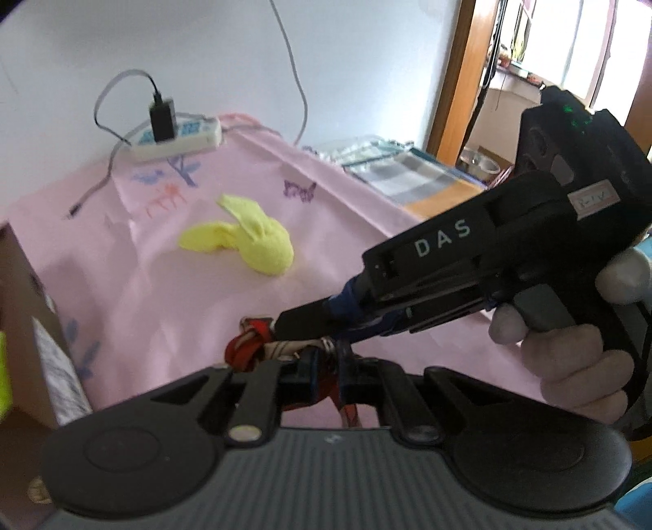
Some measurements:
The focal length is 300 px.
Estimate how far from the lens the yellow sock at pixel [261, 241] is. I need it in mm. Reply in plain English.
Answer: The range from the camera to the yellow sock at pixel [261, 241] is 255 mm.
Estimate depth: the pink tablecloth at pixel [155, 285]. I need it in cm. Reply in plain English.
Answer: The pink tablecloth at pixel [155, 285] sits 25.2 cm from the camera.
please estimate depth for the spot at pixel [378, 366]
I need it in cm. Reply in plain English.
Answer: From where the picture was taken, the spot at pixel [378, 366] is about 9.7 cm away.
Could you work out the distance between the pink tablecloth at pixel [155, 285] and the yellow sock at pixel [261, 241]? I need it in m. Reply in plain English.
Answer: The estimated distance from the yellow sock at pixel [261, 241] to the pink tablecloth at pixel [155, 285] is 0.115 m.
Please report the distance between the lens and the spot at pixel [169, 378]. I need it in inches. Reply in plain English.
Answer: From where the picture was taken, the spot at pixel [169, 378] is about 7.7 in away.
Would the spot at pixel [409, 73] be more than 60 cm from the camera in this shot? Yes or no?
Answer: yes
